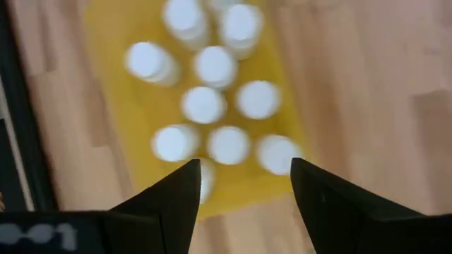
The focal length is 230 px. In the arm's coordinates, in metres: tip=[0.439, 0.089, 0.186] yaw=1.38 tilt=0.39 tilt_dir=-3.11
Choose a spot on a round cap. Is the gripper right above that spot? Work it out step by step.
Round cap: at (228, 144)
Spot straight below the gripper: (249, 148)
Gap right in the picture ≈ -0.021 m
Gap up in the picture ≈ 0.007 m
Picture right, in the arm's axes = (cos(yaw), sin(yaw)) = (cos(1.38), sin(1.38)) = (0.190, 0.982)
Picture up, in the arm's axes = (-sin(yaw), cos(yaw)) = (-0.982, 0.190)
Move = gap right × picture right + gap up × picture up = -0.021 × (0.190, 0.982) + 0.007 × (-0.982, 0.190) = (-0.011, -0.019) m
Goal = tip + move = (0.439, 0.089) + (-0.011, -0.019) = (0.428, 0.070) m
Length of the move = √((-0.011)² + (-0.019)²) = 0.022 m
Lined up (within 0.02 m)? 0.022 ≥ 0.02, so no
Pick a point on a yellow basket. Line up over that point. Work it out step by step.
Yellow basket: at (124, 22)
Spot straight below the gripper: (249, 148)
Gap right in the picture ≈ -0.164 m
Gap up in the picture ≈ 0.168 m
Picture right, in the arm's axes = (cos(yaw), sin(yaw)) = (cos(1.38), sin(1.38)) = (0.190, 0.982)
Picture up, in the arm's axes = (-sin(yaw), cos(yaw)) = (-0.982, 0.190)
Move = gap right × picture right + gap up × picture up = -0.164 × (0.190, 0.982) + 0.168 × (-0.982, 0.190) = (-0.196, -0.129) m
Goal = tip + move = (0.439, 0.089) + (-0.196, -0.129) = (0.243, -0.040) m
Length of the move = √((-0.196)² + (-0.129)²) = 0.235 m
Lined up already (within 0.02 m)? 0.235 ≥ 0.02, so no
